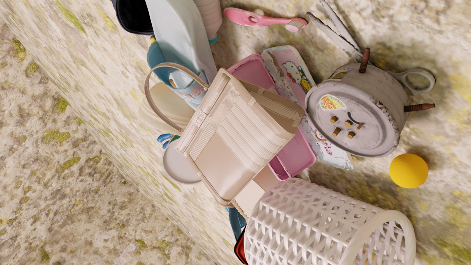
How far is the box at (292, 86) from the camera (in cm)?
46.9
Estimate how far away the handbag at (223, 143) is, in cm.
45.7
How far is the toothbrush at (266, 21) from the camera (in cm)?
41.5
